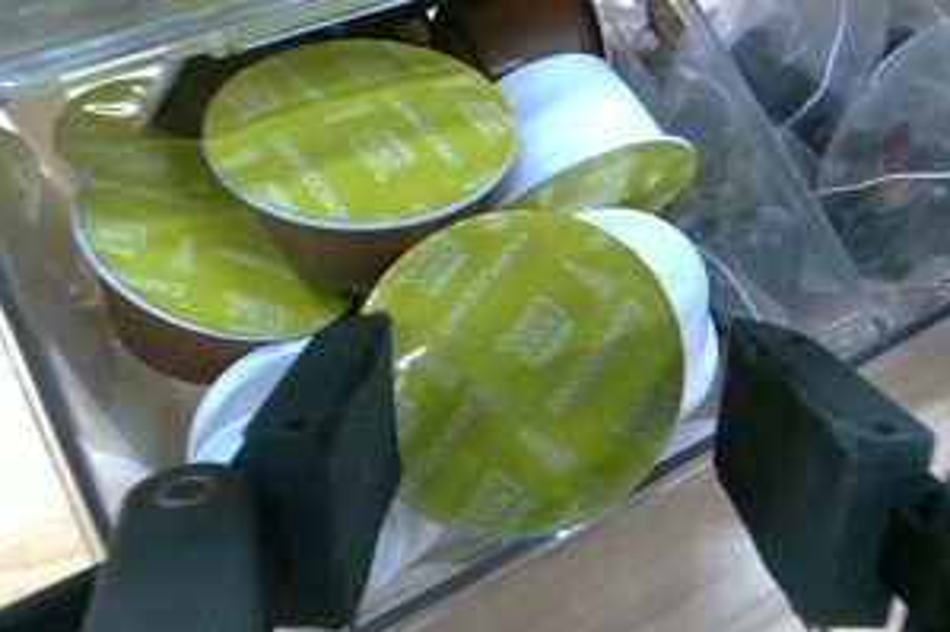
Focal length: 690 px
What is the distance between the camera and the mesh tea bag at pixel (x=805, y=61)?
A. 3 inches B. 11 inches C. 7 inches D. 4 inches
C
